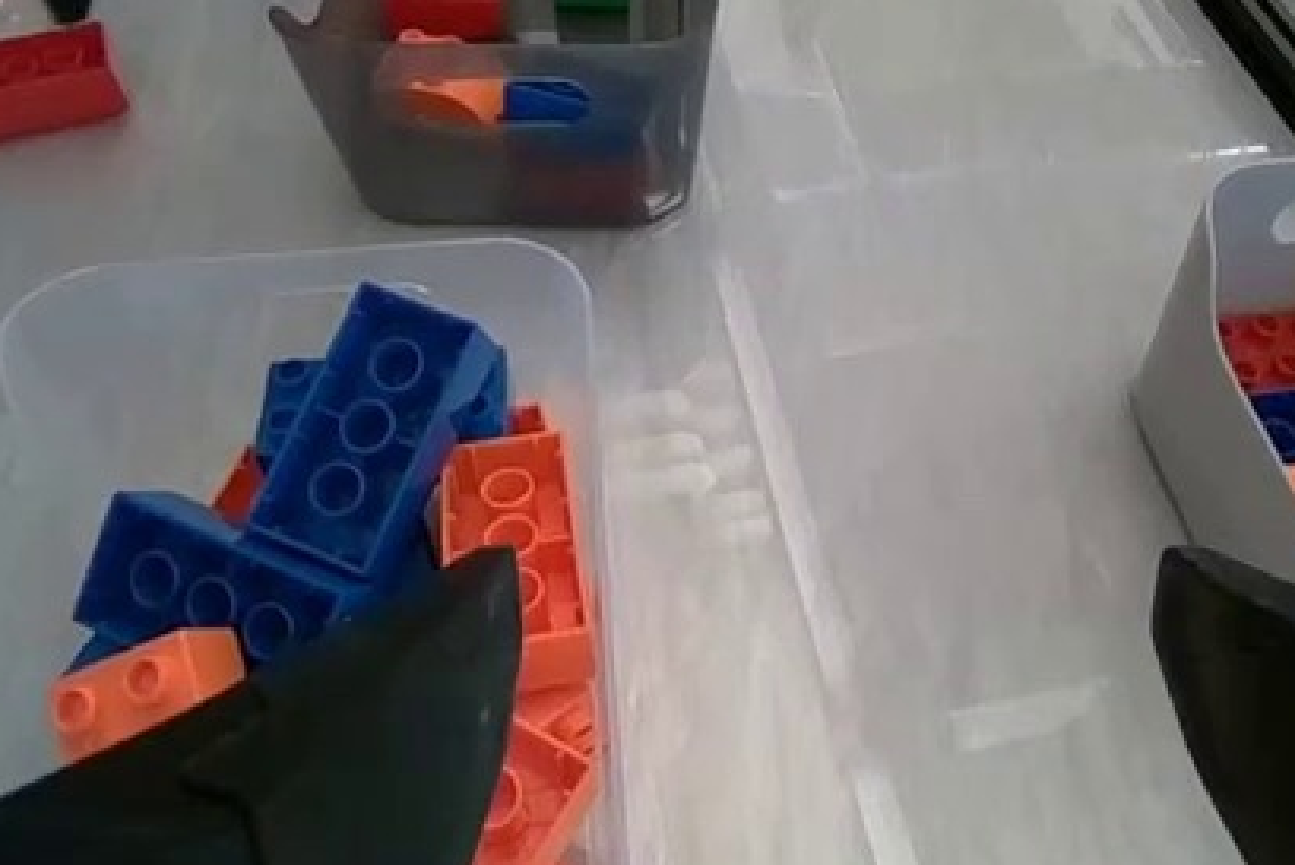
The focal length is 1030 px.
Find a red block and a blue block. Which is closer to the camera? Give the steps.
Red block: at (30, 83), depth ≈ 39.2 cm
Blue block: at (346, 489), depth ≈ 24.3 cm
Comparison: 24.3 < 39.2
Answer: blue block
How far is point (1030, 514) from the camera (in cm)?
31.8
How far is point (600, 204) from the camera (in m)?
0.38
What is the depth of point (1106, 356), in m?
0.36
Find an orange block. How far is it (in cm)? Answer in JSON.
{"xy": [144, 685], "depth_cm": 21.0}
